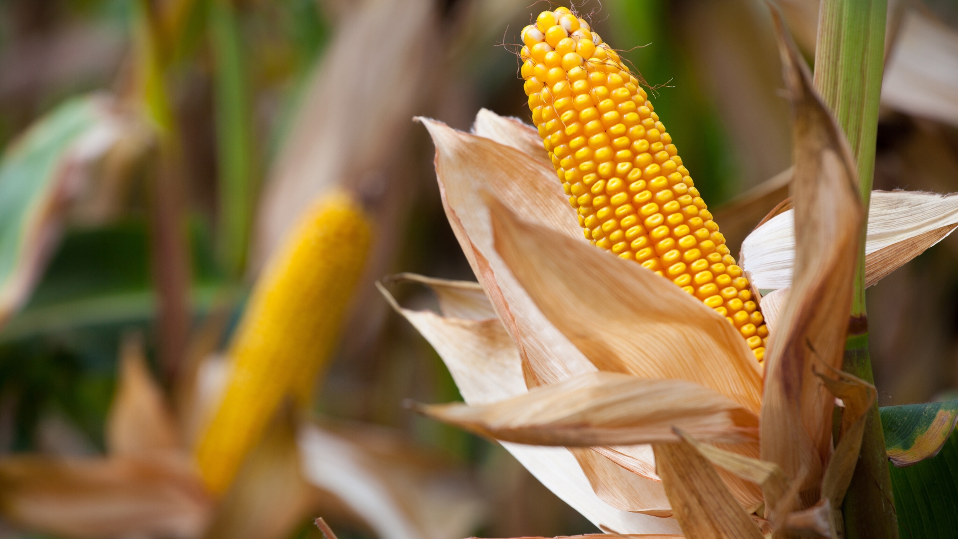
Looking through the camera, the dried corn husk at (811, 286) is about 373 mm away.
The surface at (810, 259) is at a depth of 368 mm.
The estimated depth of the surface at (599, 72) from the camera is 472 mm.
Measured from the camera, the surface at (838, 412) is 414 mm away.
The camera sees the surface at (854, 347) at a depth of 403 mm.
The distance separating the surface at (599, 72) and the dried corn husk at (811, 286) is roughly 166 mm.
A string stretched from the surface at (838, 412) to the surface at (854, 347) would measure 33 mm.
